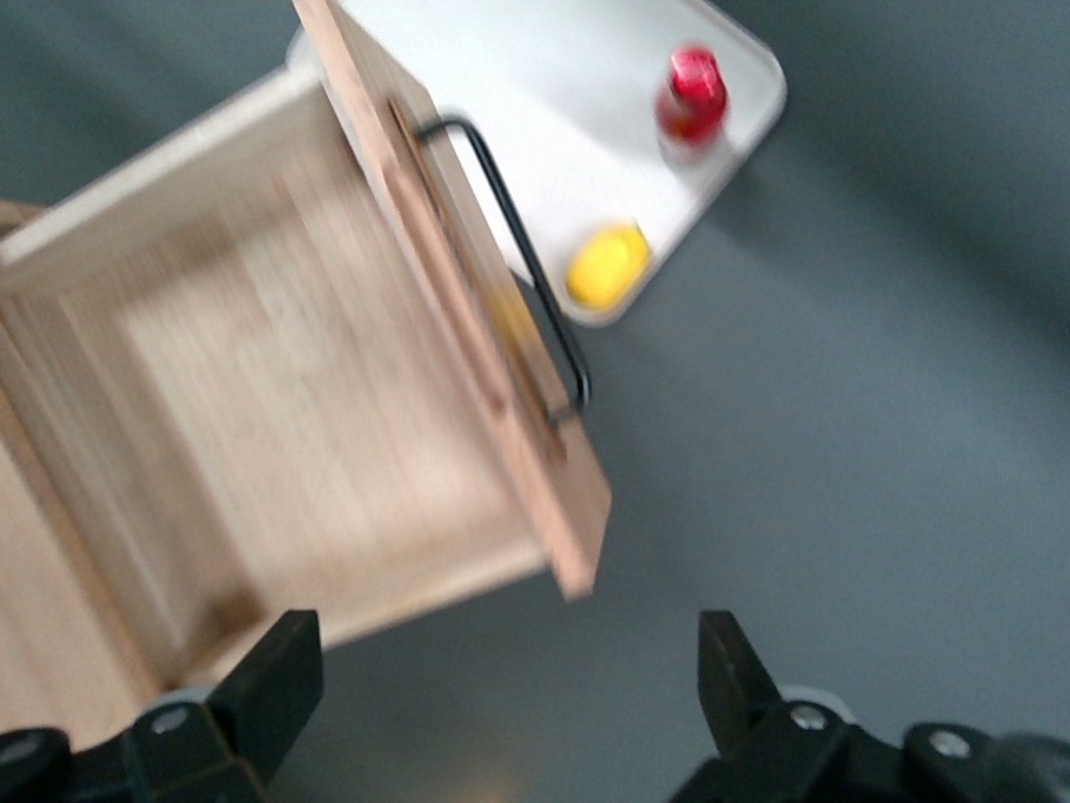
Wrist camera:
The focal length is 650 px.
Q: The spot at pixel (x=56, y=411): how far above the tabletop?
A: Its height is 27.6 centimetres.
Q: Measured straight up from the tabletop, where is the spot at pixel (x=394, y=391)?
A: It's 22.5 centimetres up.
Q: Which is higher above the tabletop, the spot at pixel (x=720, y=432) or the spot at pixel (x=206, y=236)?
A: It's the spot at pixel (x=206, y=236).
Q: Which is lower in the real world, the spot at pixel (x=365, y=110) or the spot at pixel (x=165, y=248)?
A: The spot at pixel (x=165, y=248) is lower.
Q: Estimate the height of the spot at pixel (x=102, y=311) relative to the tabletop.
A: It's 23.1 centimetres up.
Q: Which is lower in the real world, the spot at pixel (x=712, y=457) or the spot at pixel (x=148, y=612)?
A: The spot at pixel (x=712, y=457) is lower.
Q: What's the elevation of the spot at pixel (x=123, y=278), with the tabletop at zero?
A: Its height is 22.9 centimetres.
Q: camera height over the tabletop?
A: It's 59.7 centimetres up.
